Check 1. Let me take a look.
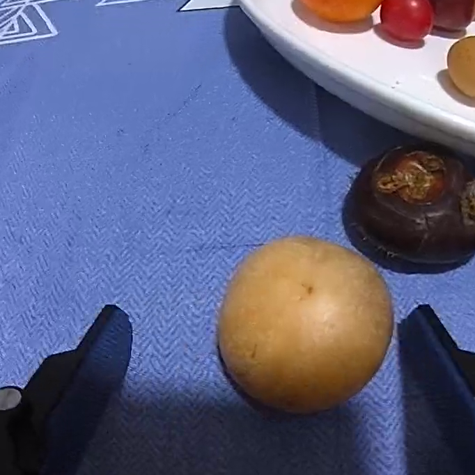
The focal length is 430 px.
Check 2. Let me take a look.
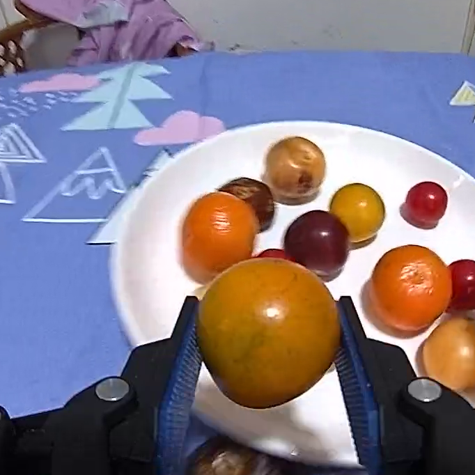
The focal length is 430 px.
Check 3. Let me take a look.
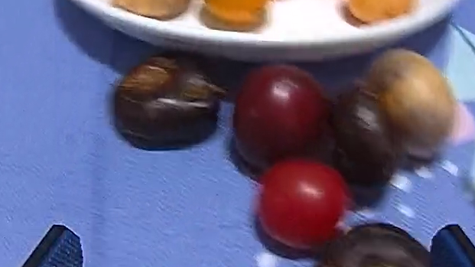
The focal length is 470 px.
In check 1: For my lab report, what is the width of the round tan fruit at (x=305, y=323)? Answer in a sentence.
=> To grasp the round tan fruit at (x=305, y=323), the gripper must open about 4.2 centimeters.
